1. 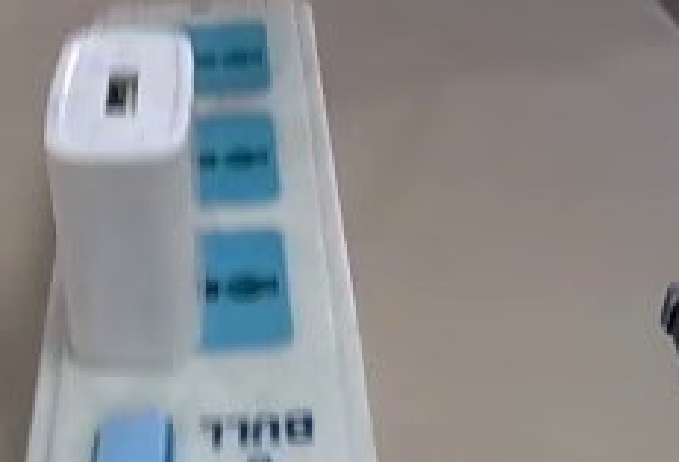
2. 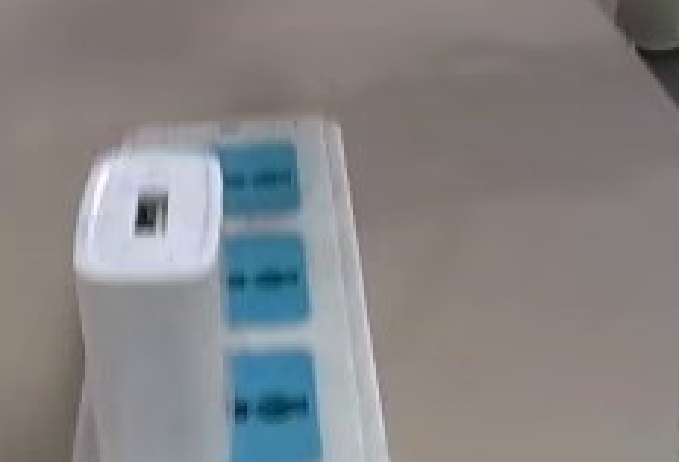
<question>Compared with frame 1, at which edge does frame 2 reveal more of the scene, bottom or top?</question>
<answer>Top</answer>
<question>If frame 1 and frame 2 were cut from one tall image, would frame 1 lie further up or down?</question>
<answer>Down</answer>
